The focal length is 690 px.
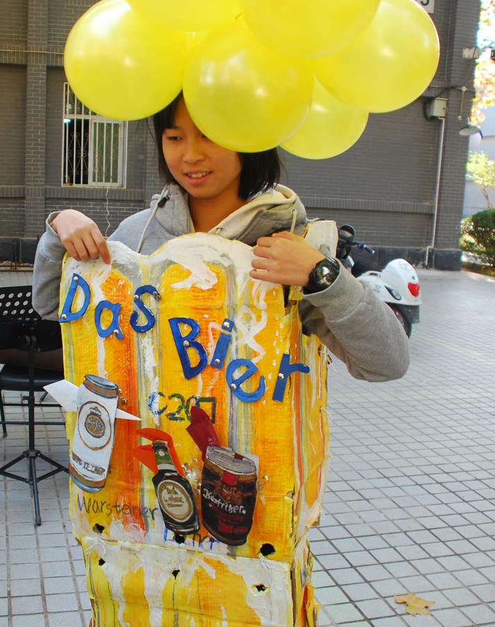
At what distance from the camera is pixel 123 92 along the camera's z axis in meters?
1.41

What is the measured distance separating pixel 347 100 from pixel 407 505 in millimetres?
2834

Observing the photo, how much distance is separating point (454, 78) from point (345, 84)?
42.3 ft

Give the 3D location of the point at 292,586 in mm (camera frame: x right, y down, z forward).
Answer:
(99, 596, 1500)

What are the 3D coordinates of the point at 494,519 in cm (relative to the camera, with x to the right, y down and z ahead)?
(132, 110, 367)

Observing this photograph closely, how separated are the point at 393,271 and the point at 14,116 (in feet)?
23.7

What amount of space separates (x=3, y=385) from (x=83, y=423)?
7.53 ft

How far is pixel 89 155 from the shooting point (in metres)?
11.6

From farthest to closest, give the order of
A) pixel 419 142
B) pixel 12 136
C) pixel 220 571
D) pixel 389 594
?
pixel 419 142 → pixel 12 136 → pixel 389 594 → pixel 220 571

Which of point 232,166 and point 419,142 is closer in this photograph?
point 232,166

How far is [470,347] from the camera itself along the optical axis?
25.0 ft

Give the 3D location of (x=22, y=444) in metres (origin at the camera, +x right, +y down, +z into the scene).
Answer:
(-1.39, 0.81, 4.24)

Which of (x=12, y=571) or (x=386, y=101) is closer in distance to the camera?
(x=386, y=101)

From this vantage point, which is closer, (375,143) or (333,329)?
(333,329)

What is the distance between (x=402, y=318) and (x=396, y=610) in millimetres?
4310

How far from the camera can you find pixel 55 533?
3.28 meters

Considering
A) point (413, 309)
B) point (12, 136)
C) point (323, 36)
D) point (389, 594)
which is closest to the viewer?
point (323, 36)

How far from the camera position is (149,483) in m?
1.53

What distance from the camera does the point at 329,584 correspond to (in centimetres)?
298

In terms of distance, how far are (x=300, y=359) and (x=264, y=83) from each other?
580 millimetres

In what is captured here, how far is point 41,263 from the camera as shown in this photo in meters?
1.62

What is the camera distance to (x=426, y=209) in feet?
44.3

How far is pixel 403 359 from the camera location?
144 cm
